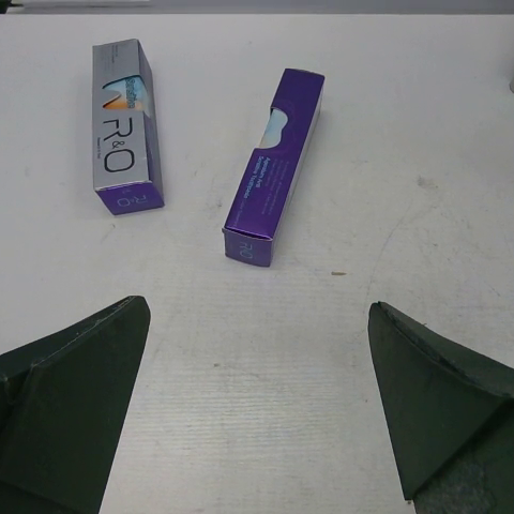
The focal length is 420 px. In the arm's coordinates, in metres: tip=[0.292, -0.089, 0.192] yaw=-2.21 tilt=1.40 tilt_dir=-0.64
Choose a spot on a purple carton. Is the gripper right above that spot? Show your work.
Purple carton: at (271, 174)
Going straight down, the gripper lands at: (263, 405)
Gap right in the picture ≈ 0.004 m
Gap up in the picture ≈ 0.170 m
Picture right, in the arm's axes = (cos(yaw), sin(yaw)) = (cos(-2.21), sin(-2.21)) = (-0.597, -0.803)
Picture up, in the arm's axes = (-sin(yaw), cos(yaw)) = (0.803, -0.597)
Move = gap right * picture right + gap up * picture up = 0.004 * (-0.597, -0.803) + 0.170 * (0.803, -0.597) = (0.134, -0.105) m
Target = tip + move = (0.292, -0.089) + (0.134, -0.105) = (0.426, -0.194) m
Distance to move = sqrt(0.134^2 + (-0.105)^2) = 0.170 m
Lined up (within 0.02 m)? 0.170 >= 0.02, so no
